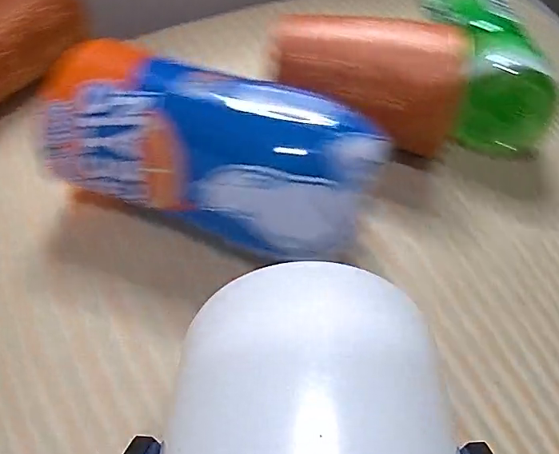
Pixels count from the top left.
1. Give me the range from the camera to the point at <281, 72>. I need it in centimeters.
21.0 cm or so.
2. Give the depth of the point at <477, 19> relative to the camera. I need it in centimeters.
Estimated at 24.4 cm.
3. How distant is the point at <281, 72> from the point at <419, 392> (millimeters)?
Looks like 156 mm.
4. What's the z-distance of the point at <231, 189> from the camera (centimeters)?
Roughly 16.0 cm.
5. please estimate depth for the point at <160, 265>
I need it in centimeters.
It's 19.4 cm away.
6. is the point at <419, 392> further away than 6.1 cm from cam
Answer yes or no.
Yes.
